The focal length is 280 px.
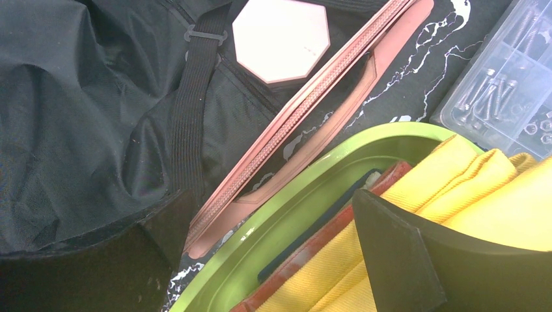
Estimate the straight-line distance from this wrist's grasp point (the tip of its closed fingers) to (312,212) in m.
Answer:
0.107

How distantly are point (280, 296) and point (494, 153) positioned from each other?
5.31 inches

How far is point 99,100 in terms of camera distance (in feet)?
0.811

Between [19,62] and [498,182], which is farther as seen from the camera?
[19,62]

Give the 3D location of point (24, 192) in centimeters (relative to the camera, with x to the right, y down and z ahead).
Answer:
(-17.8, 2.3, 19.7)

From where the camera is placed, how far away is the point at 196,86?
0.219 metres

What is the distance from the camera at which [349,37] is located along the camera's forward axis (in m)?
0.183

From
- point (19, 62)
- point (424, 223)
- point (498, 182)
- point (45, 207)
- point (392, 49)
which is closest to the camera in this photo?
point (424, 223)

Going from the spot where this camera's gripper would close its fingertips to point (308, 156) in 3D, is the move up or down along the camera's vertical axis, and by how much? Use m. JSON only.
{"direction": "up", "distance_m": 0.020}

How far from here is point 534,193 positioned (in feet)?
0.412

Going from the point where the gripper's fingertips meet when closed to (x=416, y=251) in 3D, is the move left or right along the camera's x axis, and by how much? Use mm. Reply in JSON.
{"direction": "right", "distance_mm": 43}

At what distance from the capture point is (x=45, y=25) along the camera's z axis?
23.2cm

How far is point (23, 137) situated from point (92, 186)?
0.060 meters

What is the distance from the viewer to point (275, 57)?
18.7 cm

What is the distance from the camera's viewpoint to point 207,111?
21.6 centimetres

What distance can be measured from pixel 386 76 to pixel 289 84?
0.103m

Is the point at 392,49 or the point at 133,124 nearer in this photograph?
the point at 392,49

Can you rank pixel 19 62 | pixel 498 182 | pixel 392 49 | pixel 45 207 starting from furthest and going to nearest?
1. pixel 19 62
2. pixel 45 207
3. pixel 392 49
4. pixel 498 182

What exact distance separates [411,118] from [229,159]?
15.8 cm

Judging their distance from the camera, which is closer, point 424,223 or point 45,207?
point 424,223

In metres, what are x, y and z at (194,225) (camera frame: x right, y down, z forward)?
(-0.049, 0.040, 0.169)

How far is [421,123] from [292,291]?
123mm

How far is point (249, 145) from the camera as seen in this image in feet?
0.699

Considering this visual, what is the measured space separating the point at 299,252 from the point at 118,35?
0.240 meters

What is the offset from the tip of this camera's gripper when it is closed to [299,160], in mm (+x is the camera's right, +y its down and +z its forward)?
(17, -18, 44)

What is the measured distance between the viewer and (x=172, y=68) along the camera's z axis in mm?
239

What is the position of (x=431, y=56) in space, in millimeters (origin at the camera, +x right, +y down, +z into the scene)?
(132, -87, 239)
